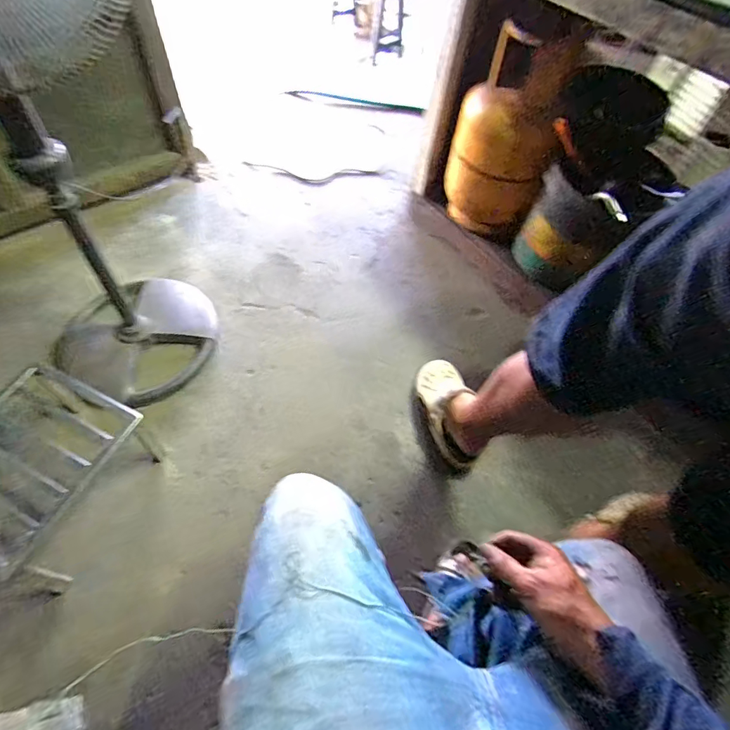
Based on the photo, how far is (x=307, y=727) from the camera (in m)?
0.402

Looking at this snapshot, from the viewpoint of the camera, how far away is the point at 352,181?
1.729 meters

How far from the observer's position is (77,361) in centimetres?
111.4

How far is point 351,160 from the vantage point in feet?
5.962

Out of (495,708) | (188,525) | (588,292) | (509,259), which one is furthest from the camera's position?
(509,259)

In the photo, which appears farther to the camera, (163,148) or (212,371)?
(163,148)

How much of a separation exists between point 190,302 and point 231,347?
7.30 inches

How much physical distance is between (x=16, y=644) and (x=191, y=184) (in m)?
1.389

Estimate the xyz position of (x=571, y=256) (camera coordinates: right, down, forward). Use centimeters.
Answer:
(54.4, -29.3, 123.2)

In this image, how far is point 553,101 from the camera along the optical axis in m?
1.074

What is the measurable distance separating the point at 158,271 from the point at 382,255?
73.0cm

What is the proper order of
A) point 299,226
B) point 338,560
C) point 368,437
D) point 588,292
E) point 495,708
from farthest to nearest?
point 299,226 → point 368,437 → point 588,292 → point 338,560 → point 495,708

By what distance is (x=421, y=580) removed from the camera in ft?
2.985

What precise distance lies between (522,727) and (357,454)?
2.429ft

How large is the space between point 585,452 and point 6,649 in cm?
122.5

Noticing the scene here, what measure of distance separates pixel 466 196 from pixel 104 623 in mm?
1410

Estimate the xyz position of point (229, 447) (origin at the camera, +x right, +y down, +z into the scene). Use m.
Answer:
(-0.338, 0.198, 1.140)

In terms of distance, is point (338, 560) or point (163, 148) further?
point (163, 148)

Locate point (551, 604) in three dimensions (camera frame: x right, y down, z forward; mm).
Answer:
(173, 221, 466)

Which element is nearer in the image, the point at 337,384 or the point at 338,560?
the point at 338,560

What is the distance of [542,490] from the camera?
1.109 metres

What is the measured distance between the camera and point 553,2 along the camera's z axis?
95.6 cm

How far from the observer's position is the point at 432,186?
1478 millimetres
